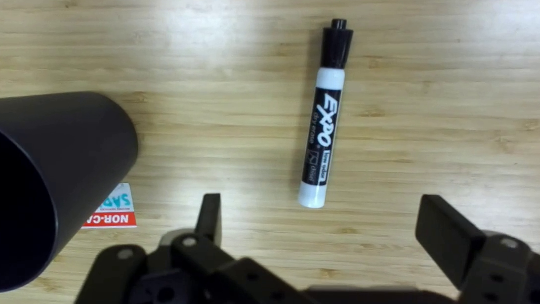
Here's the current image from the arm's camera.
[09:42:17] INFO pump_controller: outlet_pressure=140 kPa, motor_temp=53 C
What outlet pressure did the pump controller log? The pump controller logged an outlet pressure of 140 kPa.
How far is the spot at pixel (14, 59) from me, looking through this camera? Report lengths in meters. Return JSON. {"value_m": 0.247}
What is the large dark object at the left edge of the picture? It is a black, hollow cylinder lying on its side, like a cup or a tube.
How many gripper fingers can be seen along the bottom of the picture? Two fingers.
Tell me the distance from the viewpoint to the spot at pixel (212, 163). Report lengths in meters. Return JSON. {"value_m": 0.266}
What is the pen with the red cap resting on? The pen's cap is black, not red, and it is resting on a light wooden surface.
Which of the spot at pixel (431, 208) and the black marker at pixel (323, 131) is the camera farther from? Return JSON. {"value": "black marker at pixel (323, 131)"}
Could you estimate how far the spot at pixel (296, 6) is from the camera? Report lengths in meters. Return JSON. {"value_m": 0.232}
